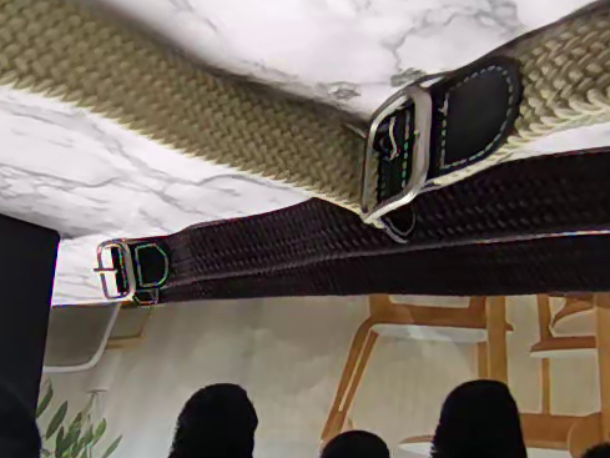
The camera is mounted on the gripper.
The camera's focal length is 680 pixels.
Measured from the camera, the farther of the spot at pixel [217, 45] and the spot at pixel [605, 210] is the spot at pixel [605, 210].
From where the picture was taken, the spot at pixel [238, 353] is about 79.9 cm away.
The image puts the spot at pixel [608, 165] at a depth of 27.7 cm.
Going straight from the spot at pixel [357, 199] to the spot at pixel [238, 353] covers 55.5 cm.
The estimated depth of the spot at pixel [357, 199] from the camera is 27.7 cm.
